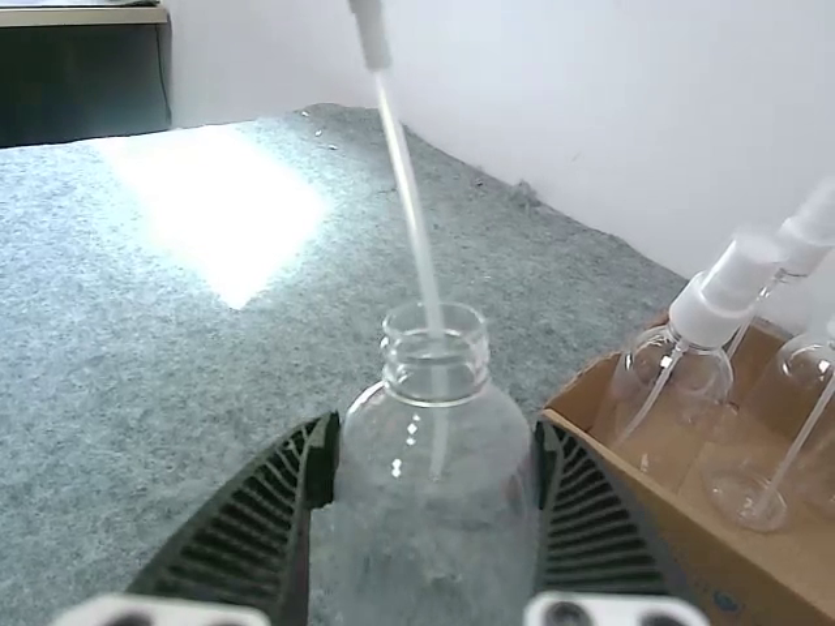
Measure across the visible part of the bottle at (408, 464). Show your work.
Physical size ≈ 4.0 cm
Endpoints: (339, 464), (532, 464)
Size in pixels = 532 - 339 = 193 px
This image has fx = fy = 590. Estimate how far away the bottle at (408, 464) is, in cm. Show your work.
Depth = focal length · physical size / size in pixels = 590 · 4.0 / 193 = 12.2 cm
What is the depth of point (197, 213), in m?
0.448
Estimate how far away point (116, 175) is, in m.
0.477
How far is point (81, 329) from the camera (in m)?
0.328
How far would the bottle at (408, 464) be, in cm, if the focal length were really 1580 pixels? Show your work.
Depth = focal length · physical size / size in pixels = 1580 · 4.0 / 193 = 32.7 cm
